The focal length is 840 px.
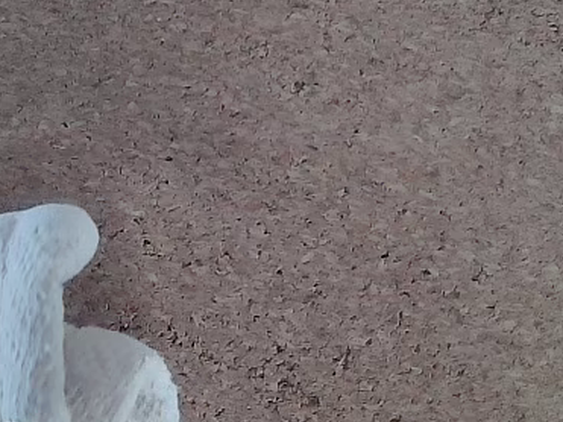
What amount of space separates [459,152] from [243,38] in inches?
1.64

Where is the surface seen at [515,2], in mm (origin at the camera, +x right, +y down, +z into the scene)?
(42, -38, 139)

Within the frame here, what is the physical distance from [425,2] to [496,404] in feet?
0.231

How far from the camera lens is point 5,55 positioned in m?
0.145

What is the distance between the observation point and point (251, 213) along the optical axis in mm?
140

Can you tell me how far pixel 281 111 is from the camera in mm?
141

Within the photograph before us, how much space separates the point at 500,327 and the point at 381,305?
0.069 ft

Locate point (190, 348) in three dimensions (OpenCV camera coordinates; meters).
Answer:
(-0.015, 0.023, 0.140)

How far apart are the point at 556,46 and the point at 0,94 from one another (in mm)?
101

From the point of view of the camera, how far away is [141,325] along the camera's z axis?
141 mm

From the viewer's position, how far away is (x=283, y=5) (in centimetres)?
14.2

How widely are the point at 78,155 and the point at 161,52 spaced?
0.076 ft

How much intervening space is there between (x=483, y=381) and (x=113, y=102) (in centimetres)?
8.0

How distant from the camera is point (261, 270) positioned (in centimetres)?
14.0

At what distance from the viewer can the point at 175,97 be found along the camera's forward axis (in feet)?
0.467

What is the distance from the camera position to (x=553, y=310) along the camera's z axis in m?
0.136

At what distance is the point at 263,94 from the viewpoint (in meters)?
0.141

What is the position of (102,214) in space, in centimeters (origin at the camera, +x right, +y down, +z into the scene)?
(-3.1, 0.1, 14.2)
